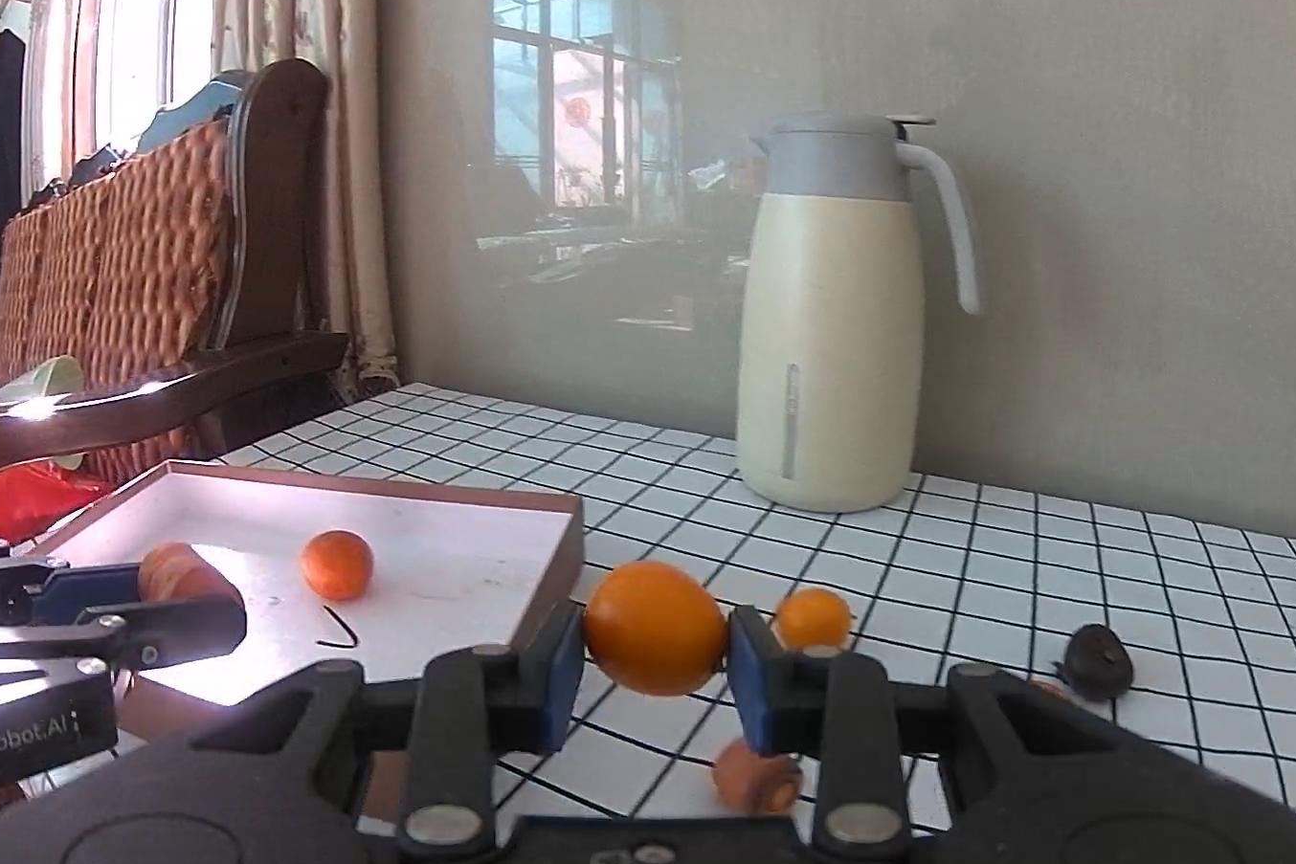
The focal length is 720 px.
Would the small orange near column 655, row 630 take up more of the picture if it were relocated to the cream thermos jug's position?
no
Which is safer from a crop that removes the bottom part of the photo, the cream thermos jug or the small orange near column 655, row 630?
the cream thermos jug
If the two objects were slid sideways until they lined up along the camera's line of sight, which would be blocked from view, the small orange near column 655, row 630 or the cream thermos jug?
the cream thermos jug
